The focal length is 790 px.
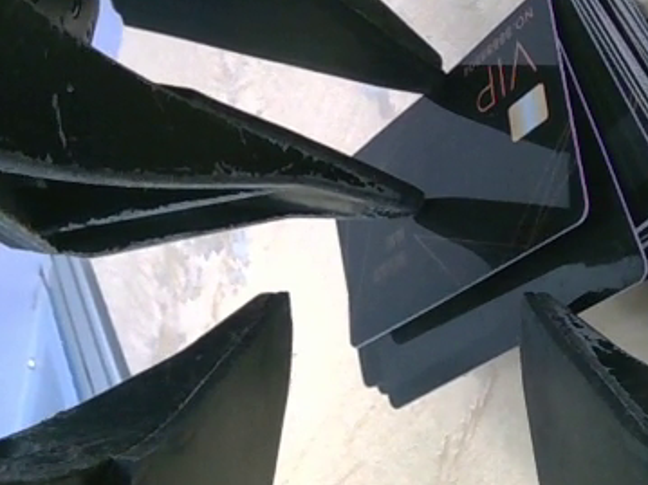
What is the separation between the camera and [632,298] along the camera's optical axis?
17.2 cm

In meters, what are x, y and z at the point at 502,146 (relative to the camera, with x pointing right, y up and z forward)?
(0.037, 0.020, 0.160)

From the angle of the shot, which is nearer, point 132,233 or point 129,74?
point 129,74

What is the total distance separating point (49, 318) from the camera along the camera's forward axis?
646mm

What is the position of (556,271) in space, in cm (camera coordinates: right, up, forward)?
(4.5, -0.6, 14.9)

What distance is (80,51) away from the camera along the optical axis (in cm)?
10.8

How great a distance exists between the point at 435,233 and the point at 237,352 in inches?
3.19

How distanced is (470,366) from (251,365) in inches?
2.89

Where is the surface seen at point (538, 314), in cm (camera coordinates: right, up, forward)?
(3.5, -1.2, 12.5)

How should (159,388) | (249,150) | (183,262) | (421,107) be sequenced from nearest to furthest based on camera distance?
(159,388)
(249,150)
(421,107)
(183,262)

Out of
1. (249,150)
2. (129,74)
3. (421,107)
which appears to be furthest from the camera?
(421,107)

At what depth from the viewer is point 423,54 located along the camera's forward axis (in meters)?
0.17

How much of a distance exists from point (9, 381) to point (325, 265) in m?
0.50

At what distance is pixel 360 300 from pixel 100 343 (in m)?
0.38

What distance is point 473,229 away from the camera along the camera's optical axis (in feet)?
0.55

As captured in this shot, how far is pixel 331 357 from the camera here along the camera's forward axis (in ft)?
0.94

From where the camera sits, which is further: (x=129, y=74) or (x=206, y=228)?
(x=206, y=228)

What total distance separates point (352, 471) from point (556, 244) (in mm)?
153

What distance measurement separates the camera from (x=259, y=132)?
0.14m

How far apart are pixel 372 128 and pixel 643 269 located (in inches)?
5.61

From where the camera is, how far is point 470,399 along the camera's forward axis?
8.72 inches

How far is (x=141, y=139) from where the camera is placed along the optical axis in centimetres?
12.0

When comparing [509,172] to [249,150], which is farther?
[509,172]
